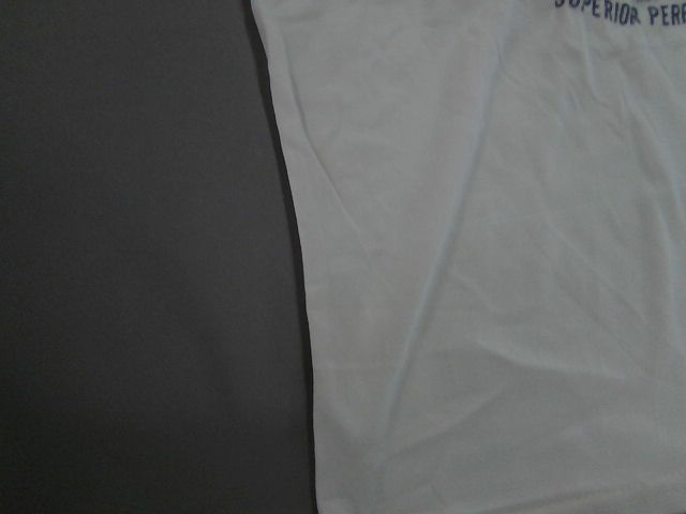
<question>Which is nearer in depth, the spot at pixel (35, 251) or the spot at pixel (362, 88)?</question>
<answer>the spot at pixel (35, 251)</answer>
<question>is the spot at pixel (170, 79) closer than 30 centimetres to the camera
Write 1 for yes and 0 for no.</question>
<answer>1</answer>
<question>Are the camera and the spot at pixel (348, 275) separated by more than 40 centimetres? Write 1 for yes and 0 for no.</question>
<answer>0</answer>
<question>What's the range from the camera to the spot at pixel (176, 81)? No need to be exact.</question>
<answer>roughly 19 centimetres</answer>
<question>Estimate, in the real 3D scene, the distance from the spot at pixel (177, 116) to the spot at pixel (259, 141). No need to be exact.</question>
<answer>roughly 3 centimetres</answer>
